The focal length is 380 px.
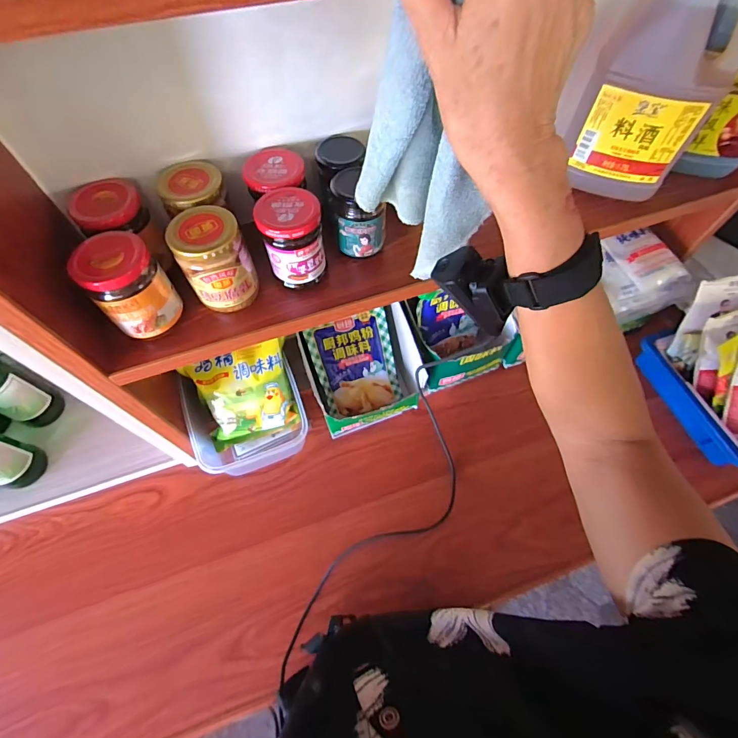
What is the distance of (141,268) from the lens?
0.348 metres

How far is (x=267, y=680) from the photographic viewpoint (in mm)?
498

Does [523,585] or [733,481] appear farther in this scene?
[733,481]

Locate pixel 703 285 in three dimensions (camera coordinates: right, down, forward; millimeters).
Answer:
(519, -129, 592)

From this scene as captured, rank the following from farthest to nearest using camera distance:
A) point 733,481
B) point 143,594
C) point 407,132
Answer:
1. point 733,481
2. point 143,594
3. point 407,132

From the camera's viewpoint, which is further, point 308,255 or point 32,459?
point 32,459

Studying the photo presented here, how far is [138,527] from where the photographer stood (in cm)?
58.6

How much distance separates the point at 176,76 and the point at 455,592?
70.4 centimetres

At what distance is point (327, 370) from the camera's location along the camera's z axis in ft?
2.047

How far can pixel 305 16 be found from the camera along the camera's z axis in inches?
13.29

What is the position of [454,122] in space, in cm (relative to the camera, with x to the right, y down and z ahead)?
(4.5, -13.1, 20.2)

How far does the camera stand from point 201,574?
0.563m

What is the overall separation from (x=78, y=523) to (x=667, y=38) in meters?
0.968

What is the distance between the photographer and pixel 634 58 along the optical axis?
16.15 inches

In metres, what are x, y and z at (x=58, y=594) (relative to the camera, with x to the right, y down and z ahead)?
(-0.442, 0.321, 0.544)

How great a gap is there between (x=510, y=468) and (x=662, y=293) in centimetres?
37.5

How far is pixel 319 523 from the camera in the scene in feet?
1.914

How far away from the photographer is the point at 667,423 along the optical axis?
27.20 inches

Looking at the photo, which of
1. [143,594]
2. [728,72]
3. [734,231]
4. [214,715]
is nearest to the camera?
[728,72]

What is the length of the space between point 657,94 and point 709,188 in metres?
0.196

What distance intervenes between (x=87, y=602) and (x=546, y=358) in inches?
26.83

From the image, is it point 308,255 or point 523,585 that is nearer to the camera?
point 308,255

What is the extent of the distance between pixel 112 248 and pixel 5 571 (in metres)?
0.537
